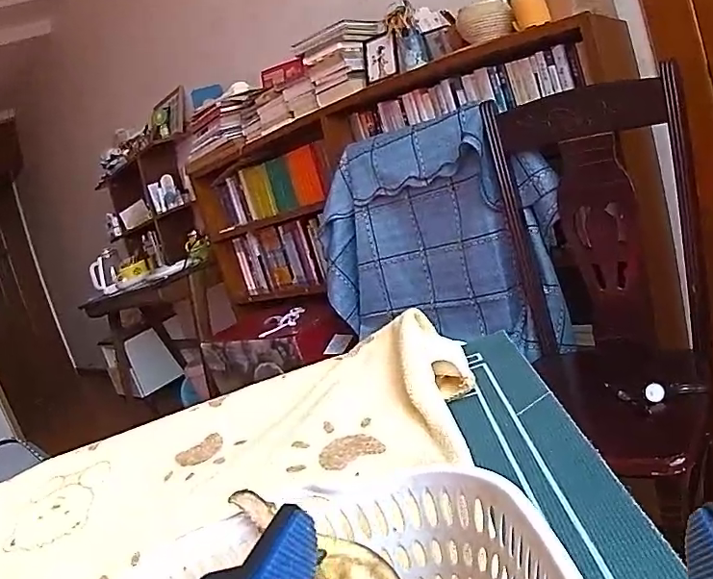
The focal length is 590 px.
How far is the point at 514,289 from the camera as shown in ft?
4.022

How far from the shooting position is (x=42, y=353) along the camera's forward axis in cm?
509.3

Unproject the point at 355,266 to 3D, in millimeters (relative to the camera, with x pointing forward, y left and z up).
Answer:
(1509, 3, 57)

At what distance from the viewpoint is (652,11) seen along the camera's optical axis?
3.825ft

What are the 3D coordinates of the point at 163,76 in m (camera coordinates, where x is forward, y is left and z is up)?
(2.682, 0.988, 1.043)

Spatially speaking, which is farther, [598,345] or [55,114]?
[55,114]

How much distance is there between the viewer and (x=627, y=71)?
120.8 centimetres

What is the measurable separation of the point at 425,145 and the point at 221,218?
1.233m

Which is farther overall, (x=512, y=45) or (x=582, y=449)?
(x=512, y=45)

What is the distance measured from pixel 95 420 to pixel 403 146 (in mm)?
2962

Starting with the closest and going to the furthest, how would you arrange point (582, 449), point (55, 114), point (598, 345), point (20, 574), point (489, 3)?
point (582, 449)
point (20, 574)
point (598, 345)
point (489, 3)
point (55, 114)

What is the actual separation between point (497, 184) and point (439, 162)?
0.466ft

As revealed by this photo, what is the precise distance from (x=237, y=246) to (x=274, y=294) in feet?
1.046

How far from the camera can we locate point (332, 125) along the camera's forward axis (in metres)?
1.668

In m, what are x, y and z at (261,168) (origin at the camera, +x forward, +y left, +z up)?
(2.099, 0.354, 0.434)

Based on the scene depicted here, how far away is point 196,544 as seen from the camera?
8.56 inches

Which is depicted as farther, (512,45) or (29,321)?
(29,321)

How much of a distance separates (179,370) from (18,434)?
1281 millimetres

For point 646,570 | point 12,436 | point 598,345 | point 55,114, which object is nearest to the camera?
point 646,570

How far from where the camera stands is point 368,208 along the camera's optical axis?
1.449 metres

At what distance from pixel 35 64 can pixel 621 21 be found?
4518 mm

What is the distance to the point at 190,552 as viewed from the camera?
21.6 cm

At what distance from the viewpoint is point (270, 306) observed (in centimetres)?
221.4
